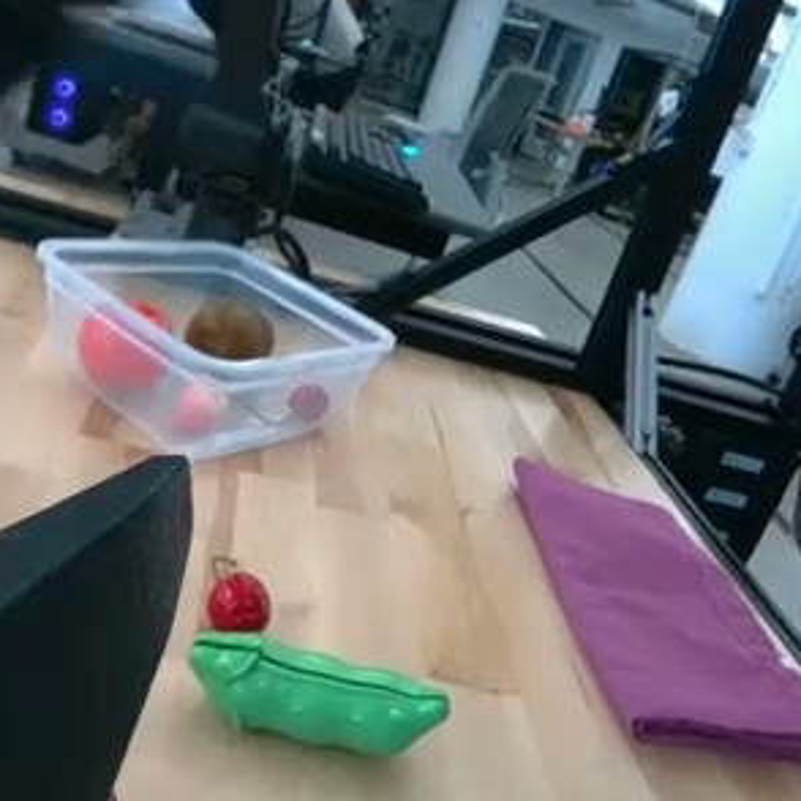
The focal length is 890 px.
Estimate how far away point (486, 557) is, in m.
0.50
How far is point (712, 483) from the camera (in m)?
0.90
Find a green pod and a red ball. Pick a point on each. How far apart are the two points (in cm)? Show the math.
Green pod: pixel (287, 690), depth ~ 31.5 cm
Red ball: pixel (123, 369), depth ~ 49.6 cm
Gap across the image ~ 16.2 cm
Depth gap = 49.6 - 31.5 = 18.1 cm
Straight-line distance = sqrt(gap across the image**2 + depth gap**2) = sqrt(16.2**2 + 18.1**2) = 24.3 cm
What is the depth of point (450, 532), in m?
0.51
